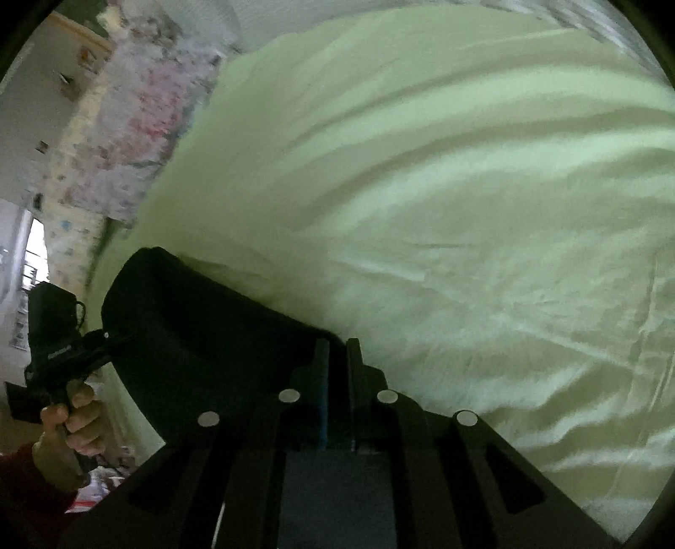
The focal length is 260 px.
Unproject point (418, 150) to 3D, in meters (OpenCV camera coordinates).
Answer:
(0.047, -0.075, 0.135)

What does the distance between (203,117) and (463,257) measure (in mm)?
391

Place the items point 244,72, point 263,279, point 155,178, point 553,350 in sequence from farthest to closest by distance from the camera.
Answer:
point 155,178 → point 244,72 → point 263,279 → point 553,350

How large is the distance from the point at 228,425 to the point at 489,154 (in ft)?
0.578

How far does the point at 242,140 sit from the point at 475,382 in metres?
0.279

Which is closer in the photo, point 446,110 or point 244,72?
point 446,110

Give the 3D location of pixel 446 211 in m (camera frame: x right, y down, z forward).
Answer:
(0.056, -0.036, 0.126)

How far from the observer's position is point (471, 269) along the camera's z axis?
11.7cm

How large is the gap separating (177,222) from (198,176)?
0.196 ft

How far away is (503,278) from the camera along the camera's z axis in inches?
4.29

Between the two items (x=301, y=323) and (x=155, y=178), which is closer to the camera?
(x=301, y=323)

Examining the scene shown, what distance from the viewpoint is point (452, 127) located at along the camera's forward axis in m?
0.128

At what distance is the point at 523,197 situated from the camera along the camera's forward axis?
11.0 cm

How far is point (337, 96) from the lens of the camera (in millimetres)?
163

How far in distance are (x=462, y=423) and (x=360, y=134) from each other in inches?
6.55

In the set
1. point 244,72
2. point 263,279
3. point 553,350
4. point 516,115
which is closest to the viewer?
point 553,350

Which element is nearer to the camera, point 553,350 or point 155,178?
point 553,350

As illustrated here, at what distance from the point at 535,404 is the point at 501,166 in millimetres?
128

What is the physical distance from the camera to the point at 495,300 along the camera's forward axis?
0.109 meters

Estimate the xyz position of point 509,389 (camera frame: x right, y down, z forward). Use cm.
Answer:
(8.2, 5.3, 9.7)

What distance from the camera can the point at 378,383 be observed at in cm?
9.1

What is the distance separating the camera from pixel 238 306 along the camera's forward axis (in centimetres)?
16.2

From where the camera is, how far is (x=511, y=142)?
0.115 meters
